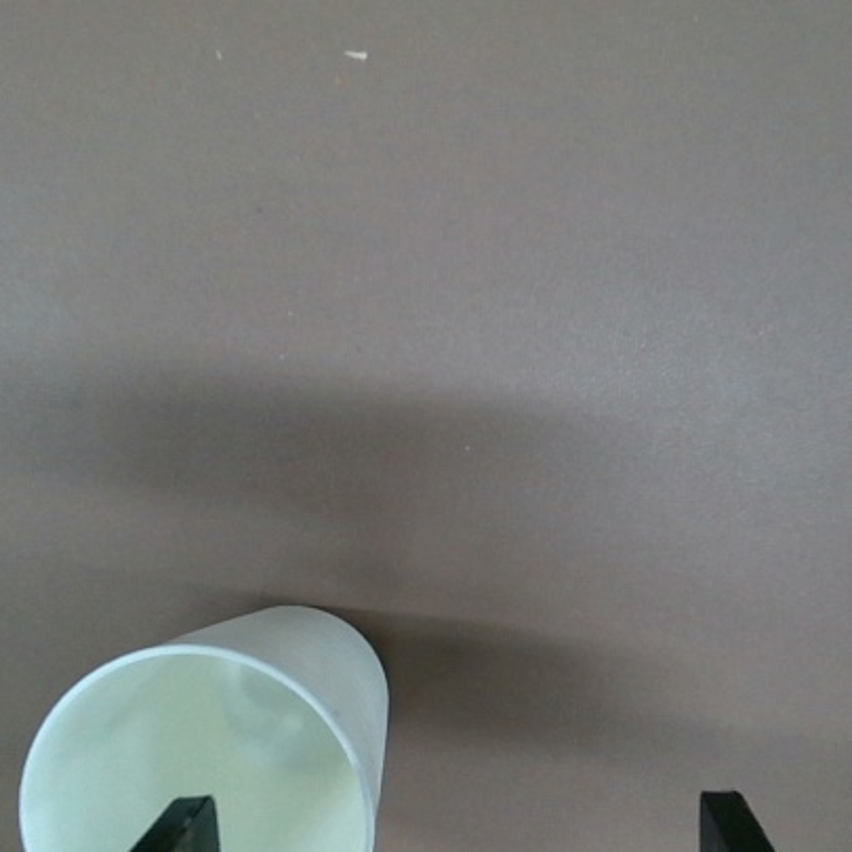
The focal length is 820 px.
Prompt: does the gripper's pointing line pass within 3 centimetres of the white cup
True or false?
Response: False

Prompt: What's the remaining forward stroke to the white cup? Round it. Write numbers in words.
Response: Eight centimetres

